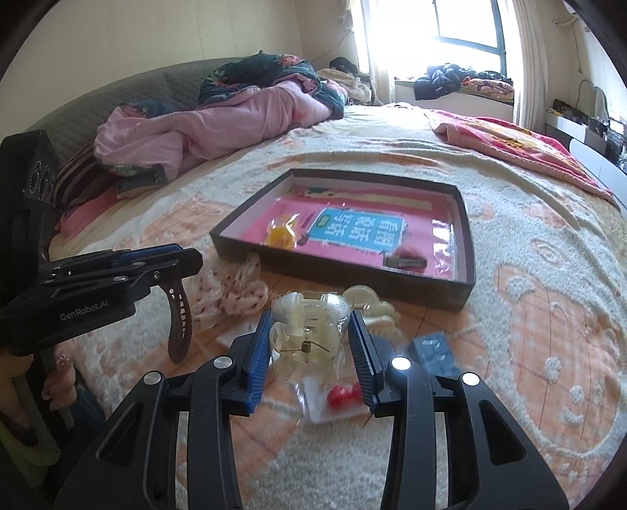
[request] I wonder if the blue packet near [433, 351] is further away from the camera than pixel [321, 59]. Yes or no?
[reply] No.
